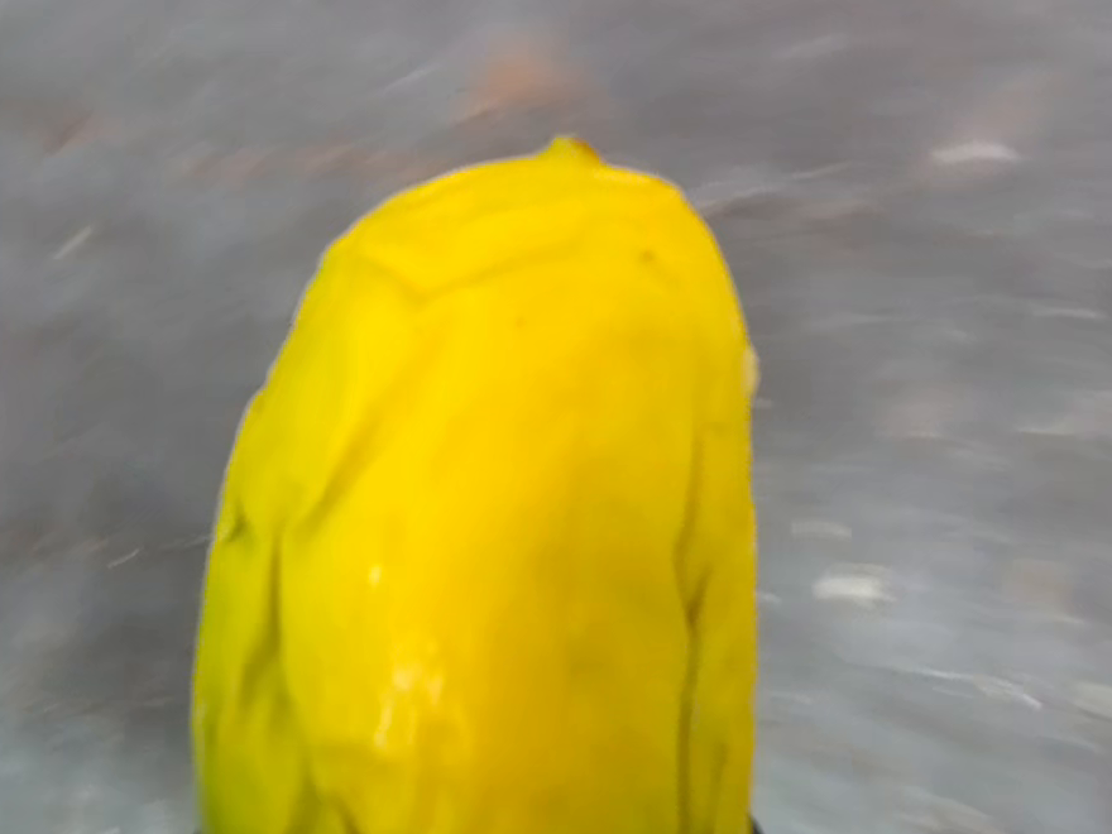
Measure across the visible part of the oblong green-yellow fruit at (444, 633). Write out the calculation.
Real size ≈ 4.5 cm
Opposite edges: (201, 633), (755, 633)
Size in the image = 755 - 201 = 554 px
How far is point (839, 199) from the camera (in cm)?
13.7
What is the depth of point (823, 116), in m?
0.137
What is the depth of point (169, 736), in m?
0.129
